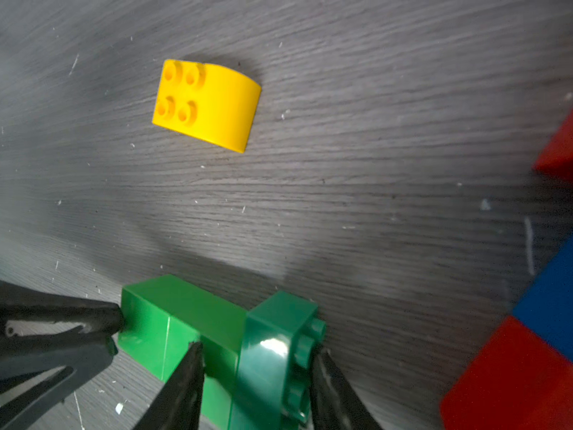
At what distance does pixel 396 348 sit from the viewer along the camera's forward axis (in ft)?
0.31

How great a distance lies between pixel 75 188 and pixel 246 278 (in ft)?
0.61

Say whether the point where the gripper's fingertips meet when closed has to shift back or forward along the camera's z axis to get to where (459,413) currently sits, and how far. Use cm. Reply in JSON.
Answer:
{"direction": "back", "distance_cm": 1.8}

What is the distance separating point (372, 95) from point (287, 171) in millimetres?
43

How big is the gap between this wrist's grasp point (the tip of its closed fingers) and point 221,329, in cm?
2.0

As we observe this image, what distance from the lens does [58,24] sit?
0.659 feet

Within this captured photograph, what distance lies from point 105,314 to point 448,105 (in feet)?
0.54

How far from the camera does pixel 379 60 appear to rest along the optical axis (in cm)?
9.6

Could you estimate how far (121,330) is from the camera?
11.7 cm

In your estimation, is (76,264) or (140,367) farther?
(76,264)

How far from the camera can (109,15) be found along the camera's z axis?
6.59 inches

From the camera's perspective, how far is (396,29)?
0.09m

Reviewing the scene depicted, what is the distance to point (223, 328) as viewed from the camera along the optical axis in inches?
4.01

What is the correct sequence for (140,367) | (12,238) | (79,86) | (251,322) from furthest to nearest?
(12,238) > (79,86) > (140,367) > (251,322)

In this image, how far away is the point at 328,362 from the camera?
3.27 inches

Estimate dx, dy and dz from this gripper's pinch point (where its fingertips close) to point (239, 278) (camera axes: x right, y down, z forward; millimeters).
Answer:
(-15, -21, 29)

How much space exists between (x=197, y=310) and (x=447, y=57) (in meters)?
0.14

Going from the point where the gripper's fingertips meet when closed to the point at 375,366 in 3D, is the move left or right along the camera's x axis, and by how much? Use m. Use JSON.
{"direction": "right", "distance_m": 0.044}

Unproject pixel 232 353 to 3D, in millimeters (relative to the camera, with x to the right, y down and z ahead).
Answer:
(-21, 49, 89)

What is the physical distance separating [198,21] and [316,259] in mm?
138

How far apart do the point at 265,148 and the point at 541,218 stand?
0.10m

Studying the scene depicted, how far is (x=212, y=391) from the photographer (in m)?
0.09

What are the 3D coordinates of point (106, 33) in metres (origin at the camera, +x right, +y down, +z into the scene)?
(-0.136, -0.128, 0.169)

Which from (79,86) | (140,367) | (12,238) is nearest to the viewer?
(140,367)

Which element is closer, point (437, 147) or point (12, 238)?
point (437, 147)

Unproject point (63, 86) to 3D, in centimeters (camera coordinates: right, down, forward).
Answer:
(-20.1, -10.8, 19.7)

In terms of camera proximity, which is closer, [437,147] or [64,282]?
[437,147]
